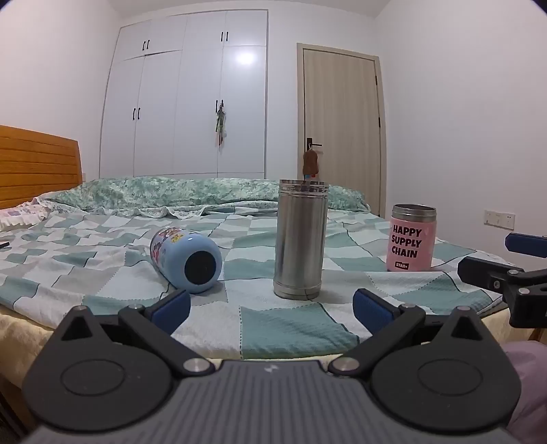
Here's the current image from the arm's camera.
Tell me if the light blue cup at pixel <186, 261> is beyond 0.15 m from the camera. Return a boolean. true
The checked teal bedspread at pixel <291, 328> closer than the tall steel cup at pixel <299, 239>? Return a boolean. true
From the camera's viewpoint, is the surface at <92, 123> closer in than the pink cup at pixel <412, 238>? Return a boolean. false
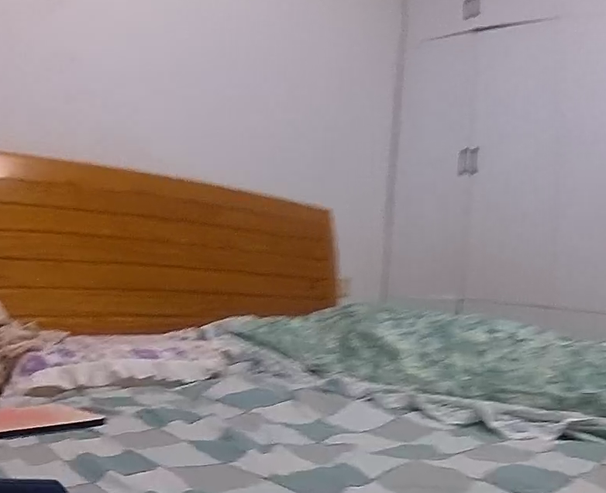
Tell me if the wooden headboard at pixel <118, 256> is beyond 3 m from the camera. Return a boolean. false
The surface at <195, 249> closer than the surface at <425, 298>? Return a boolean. true
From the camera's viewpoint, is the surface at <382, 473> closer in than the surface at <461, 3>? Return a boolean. true
